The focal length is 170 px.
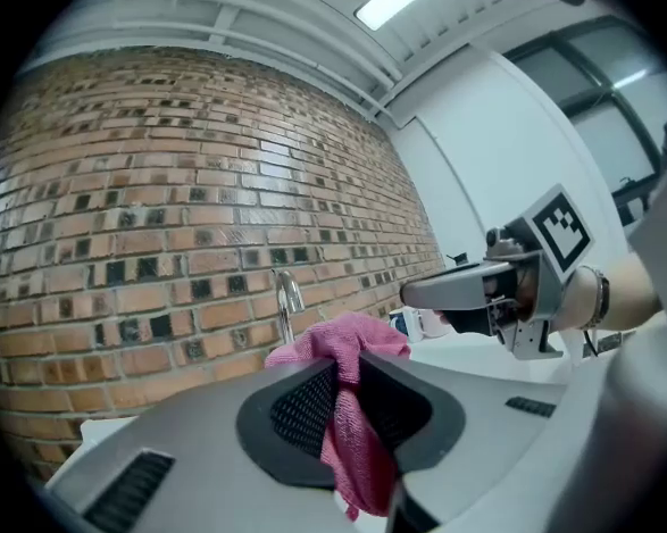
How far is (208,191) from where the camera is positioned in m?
0.382

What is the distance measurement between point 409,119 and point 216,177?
187.8 cm

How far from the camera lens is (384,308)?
65.7 centimetres

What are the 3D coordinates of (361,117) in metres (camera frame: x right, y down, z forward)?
(0.236, -1.354, 1.256)

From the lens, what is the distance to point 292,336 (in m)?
0.345

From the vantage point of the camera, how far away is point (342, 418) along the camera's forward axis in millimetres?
86

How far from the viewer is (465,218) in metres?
1.121

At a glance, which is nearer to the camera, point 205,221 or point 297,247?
point 205,221

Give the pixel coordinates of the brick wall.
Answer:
(116, 209)

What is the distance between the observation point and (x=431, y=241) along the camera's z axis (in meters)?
1.228

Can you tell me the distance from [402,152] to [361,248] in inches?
57.00

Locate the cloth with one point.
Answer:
(355,436)

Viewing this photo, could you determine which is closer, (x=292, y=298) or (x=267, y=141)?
(x=292, y=298)

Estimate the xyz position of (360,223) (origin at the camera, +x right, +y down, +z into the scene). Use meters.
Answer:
(0.117, -0.189, 0.725)

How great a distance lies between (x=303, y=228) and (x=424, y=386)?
20.72 inches

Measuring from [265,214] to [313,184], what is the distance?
251 mm

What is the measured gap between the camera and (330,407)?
0.089 meters

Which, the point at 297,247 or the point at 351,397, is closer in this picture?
the point at 351,397

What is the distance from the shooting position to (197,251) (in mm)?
337

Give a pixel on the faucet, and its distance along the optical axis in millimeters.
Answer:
(288, 293), 248 millimeters
